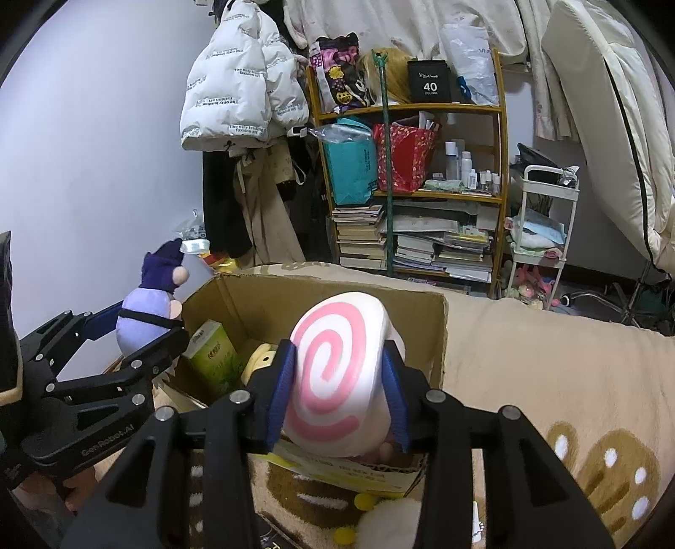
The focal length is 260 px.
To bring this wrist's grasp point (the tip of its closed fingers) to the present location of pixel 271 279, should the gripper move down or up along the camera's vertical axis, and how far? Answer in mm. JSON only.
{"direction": "up", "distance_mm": 37}

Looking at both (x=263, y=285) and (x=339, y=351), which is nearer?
(x=339, y=351)

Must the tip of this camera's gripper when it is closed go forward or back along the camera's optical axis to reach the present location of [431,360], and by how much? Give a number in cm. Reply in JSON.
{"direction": "forward", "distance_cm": 9.1}

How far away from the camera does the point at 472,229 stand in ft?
2.97

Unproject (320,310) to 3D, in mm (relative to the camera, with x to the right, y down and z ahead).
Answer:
(-8, 15, 132)

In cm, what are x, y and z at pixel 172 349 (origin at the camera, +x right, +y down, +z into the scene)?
(-10.6, 4.4, 14.0)

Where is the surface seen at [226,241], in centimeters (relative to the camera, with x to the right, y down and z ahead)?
(-45.5, -16.0, 100.6)

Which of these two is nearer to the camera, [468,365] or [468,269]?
[468,365]

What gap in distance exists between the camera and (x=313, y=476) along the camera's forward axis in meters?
0.17

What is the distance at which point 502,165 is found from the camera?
0.68m

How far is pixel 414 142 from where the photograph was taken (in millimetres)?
774

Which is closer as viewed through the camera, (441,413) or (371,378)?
(441,413)

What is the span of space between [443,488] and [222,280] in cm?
29.1

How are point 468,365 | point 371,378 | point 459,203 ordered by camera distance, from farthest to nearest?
point 459,203, point 468,365, point 371,378

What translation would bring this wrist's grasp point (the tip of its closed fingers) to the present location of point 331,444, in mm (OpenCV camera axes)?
(-3, 30, -38)

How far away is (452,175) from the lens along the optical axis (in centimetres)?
86.5

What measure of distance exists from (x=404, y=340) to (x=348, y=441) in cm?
15.9

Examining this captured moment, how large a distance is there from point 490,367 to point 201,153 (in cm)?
135.0

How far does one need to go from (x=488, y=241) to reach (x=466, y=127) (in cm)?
50.2

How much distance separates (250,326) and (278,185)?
84.4 centimetres

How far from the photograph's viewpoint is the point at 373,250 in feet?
3.50

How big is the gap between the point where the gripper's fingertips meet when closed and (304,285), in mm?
127

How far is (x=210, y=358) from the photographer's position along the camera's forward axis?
0.23 meters

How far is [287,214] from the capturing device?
1.04m

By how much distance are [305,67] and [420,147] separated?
54.0 cm

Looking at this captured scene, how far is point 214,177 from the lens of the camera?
2.908 ft

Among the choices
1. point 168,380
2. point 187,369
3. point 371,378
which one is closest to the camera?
point 371,378
